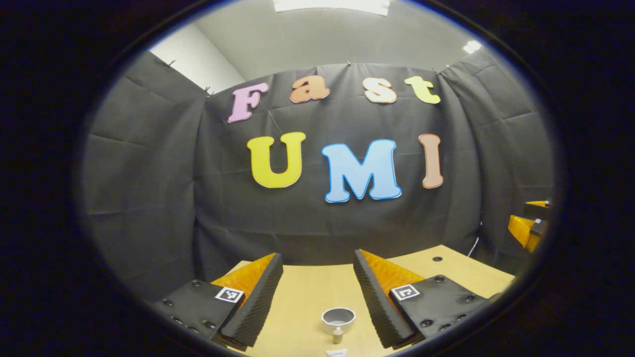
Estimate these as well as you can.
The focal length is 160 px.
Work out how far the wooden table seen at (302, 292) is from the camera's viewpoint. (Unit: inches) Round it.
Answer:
18in
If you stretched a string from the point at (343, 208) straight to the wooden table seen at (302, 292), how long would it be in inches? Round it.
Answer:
21in
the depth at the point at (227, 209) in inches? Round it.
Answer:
35in
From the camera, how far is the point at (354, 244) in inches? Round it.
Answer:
32in
